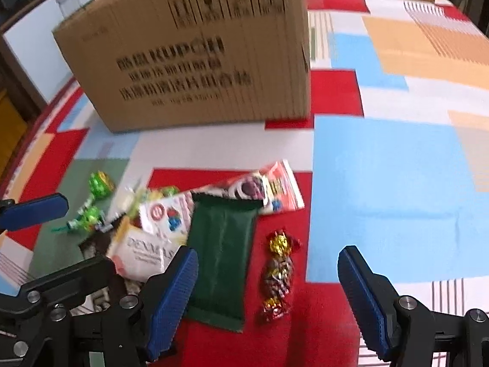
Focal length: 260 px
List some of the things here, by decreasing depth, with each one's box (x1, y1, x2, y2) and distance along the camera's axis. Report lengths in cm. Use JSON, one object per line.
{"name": "green wrapped candy", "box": [88, 170, 115, 202], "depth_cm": 21.7}
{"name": "green wrapped candy", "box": [160, 185, 180, 197], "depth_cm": 20.9}
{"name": "pink candy packet", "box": [195, 159, 305, 214], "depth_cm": 19.9}
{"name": "green wrapped candy", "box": [52, 206, 105, 232], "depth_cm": 19.3}
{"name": "white snack packet", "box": [139, 191, 193, 244], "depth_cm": 19.1}
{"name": "dark green packet", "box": [186, 193, 263, 332], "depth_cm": 17.4}
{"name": "white snack packet", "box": [108, 225, 180, 282], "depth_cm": 15.9}
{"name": "gold wrapped candy", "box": [262, 230, 300, 322], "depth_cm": 15.4}

